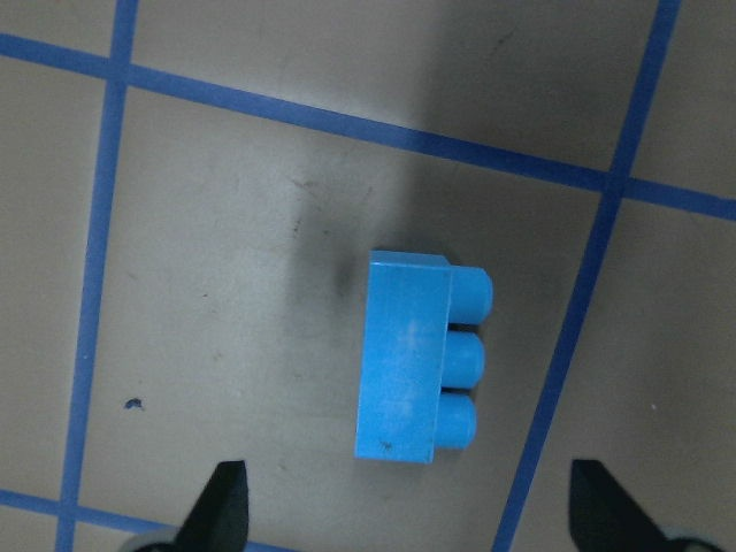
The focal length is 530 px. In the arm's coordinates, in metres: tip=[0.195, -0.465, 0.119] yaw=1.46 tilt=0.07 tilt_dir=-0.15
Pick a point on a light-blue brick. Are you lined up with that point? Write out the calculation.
Light-blue brick: pixel (420, 357)
Spot straight below the gripper: (400, 371)
Error right in the picture ≈ 0.009 m
Error up in the picture ≈ 0.007 m
Picture right, in the arm's axes = (cos(yaw), sin(yaw)) = (cos(1.46), sin(1.46)) = (0.111, 0.994)
Picture up, in the arm's axes = (-sin(yaw), cos(yaw)) = (-0.994, 0.111)
Move = error right × picture right + error up × picture up = 0.009 × (0.111, 0.994) + 0.007 × (-0.994, 0.111) = (-0.006, 0.010) m
Goal = tip + move = (0.195, -0.465) + (-0.006, 0.010) = (0.189, -0.455) m
Distance to move = √((-0.006)² + 0.010²) = 0.012 m
Lined up (within 0.02 m)? 0.012 < 0.02, so yes
